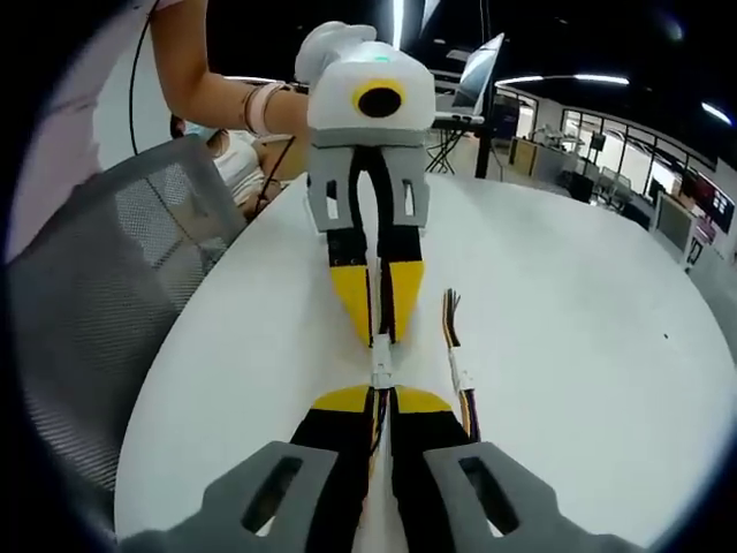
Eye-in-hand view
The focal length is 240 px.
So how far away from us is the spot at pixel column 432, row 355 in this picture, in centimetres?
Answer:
16.4 centimetres
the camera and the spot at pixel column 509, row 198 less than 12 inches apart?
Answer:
Nope
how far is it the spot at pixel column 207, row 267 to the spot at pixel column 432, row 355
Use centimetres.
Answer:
26.7 centimetres
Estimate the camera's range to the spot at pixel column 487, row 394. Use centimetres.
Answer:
13.8 centimetres
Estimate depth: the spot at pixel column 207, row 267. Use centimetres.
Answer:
24.5 centimetres
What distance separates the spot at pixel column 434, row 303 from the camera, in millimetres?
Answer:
204 millimetres
